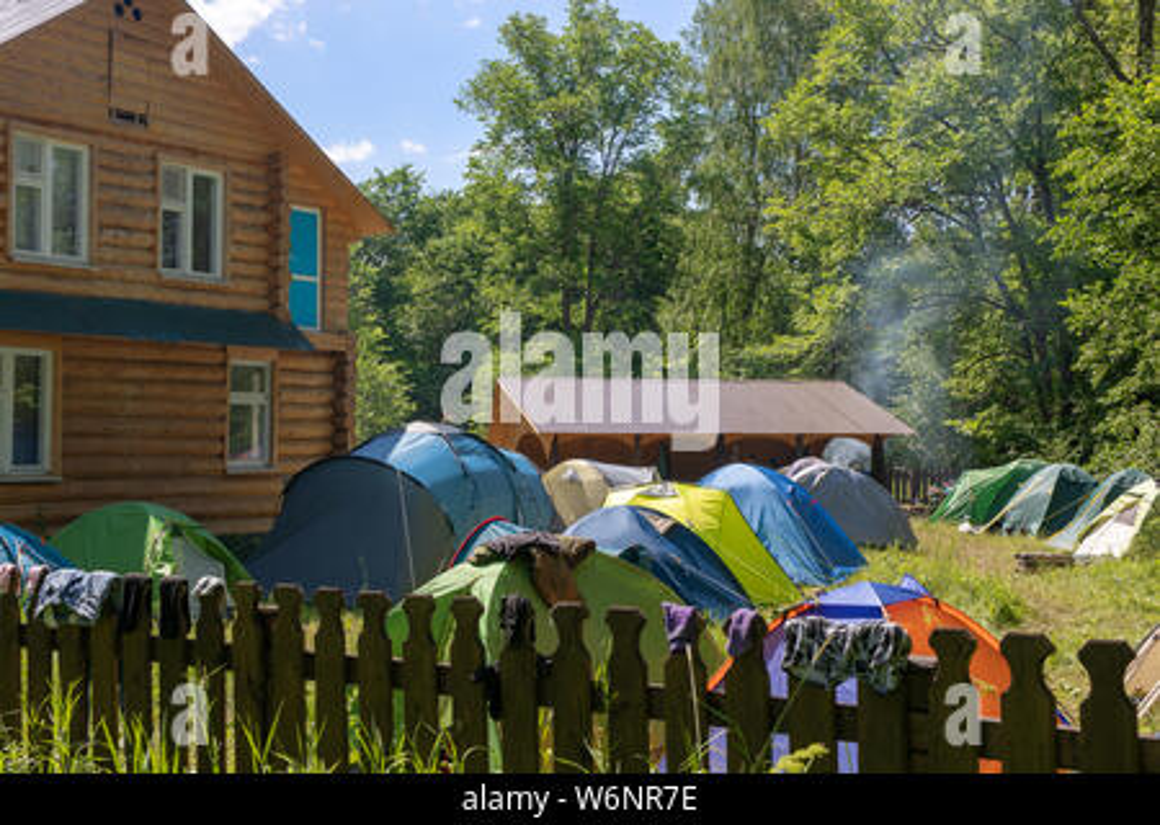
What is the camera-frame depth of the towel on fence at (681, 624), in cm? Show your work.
Edges: (674, 603), (674, 651)
Physical span across the line of sight ≈ 16.9 cm
Span in pixels = 651 - 603 = 48 px
Focal length ≈ 1030 px
Depth = focal length * physical span / span in pixels = 1030 * 16.9 / 48 = 362.6 cm
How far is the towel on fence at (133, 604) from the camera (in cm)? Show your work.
Edges: (137, 574), (133, 632)
Physical span across the line of sight ≈ 24.8 cm
Span in pixels = sqrt((137 - 133)^2 + (632 - 574)^2) = 58 px
Depth = focal length * physical span / span in pixels = 1030 * 24.8 / 58 = 440.4 cm
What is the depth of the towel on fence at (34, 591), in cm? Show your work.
Edges: (41, 565), (29, 617)
Physical span across the line of sight ≈ 24.9 cm
Span in pixels = sqrt((41 - 29)^2 + (617 - 565)^2) = 53 px
Depth = focal length * physical span / span in pixels = 1030 * 24.9 / 53 = 483.9 cm
